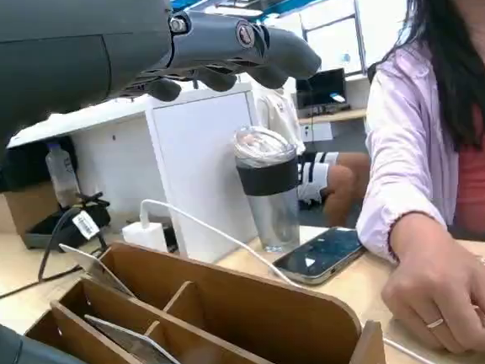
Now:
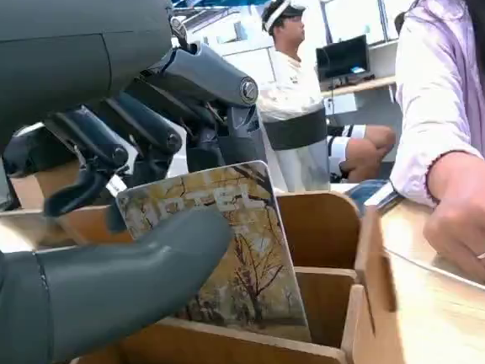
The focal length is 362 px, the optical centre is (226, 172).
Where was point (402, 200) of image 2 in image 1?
[365, 251]
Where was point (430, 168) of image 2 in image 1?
[392, 226]
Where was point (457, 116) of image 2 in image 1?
[420, 169]
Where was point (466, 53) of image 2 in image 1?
[430, 109]
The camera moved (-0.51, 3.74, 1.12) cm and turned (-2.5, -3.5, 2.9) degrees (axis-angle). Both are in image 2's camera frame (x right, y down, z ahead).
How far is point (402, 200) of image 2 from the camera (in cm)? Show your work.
In image 1: (365, 251)
Lens distortion: small
Corrected for the turn = (365, 251) rotated by (2.5, 3.5, -2.9) degrees = (393, 229)
Disparity in y = 229 - 200 = 29 px
Pixels from centre = 229 - 172 = 57 px
Depth = (focal length * move down - pixels from centre * move ahead) / disparity = (362 * 3.74 - 57 * 1.12) / 29 = (1353.88 - 63.84) / 29 = 1290.04 / 29 = 44.5 cm
